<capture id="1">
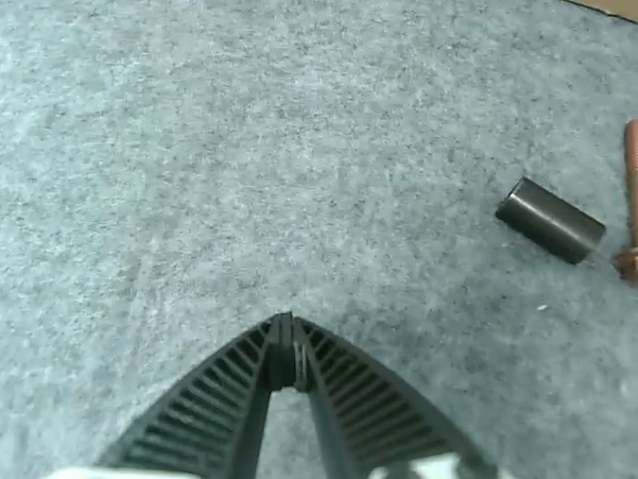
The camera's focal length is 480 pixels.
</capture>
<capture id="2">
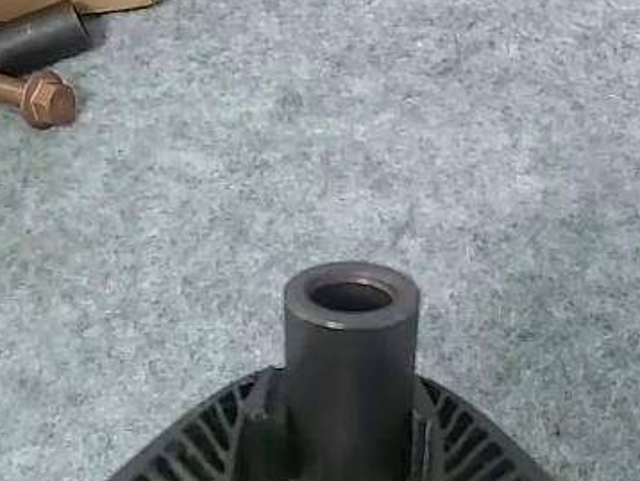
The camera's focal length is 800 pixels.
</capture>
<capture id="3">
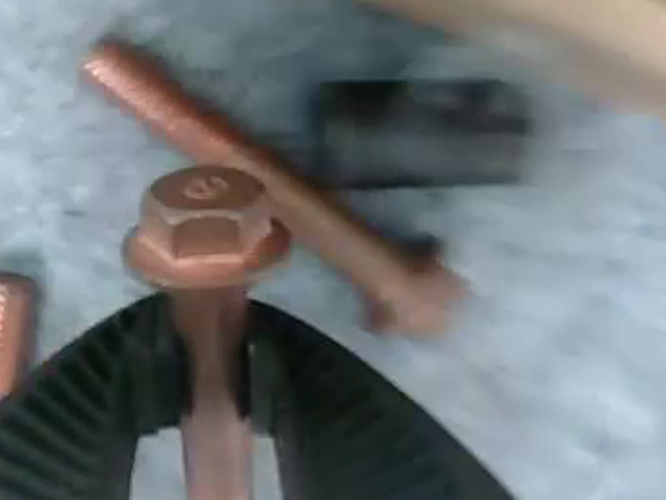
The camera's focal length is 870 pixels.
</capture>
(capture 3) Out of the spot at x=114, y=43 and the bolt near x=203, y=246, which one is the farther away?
spot at x=114, y=43
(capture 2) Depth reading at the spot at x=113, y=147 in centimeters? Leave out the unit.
29.4
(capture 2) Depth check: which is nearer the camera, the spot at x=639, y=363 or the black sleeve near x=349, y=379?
black sleeve near x=349, y=379
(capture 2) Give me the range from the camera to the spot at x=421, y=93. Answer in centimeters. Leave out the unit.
29.1
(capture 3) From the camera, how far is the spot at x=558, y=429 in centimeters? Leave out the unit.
18.1
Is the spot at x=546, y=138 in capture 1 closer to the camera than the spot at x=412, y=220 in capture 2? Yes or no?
Yes.
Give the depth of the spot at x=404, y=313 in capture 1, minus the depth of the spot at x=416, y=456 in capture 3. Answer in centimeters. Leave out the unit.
7.6
